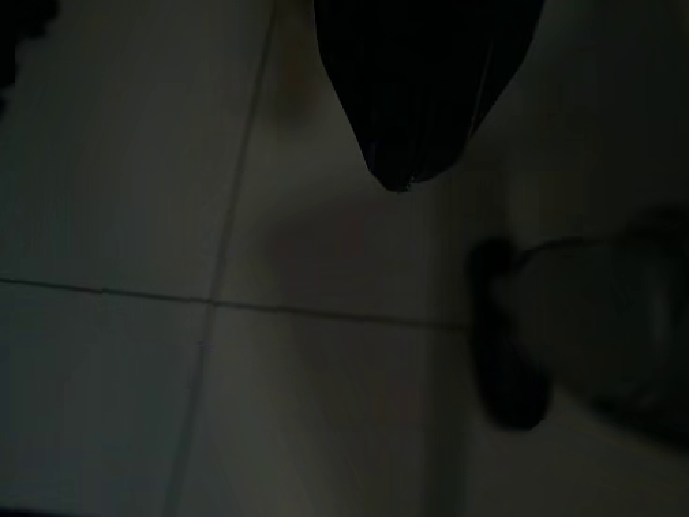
farther target (pixel <253, 87>, pixel <648, 385>)	pixel <253, 87>
pixel <414, 149> camera depth	8.3 centimeters
camera proximity pixel <165, 456> vs pixel <273, 85>	pixel <165, 456>
pixel <184, 311> → pixel <236, 333> length	6.8 centimeters
3D dist pixel <165, 456> to pixel <414, 149>	58.1 centimeters
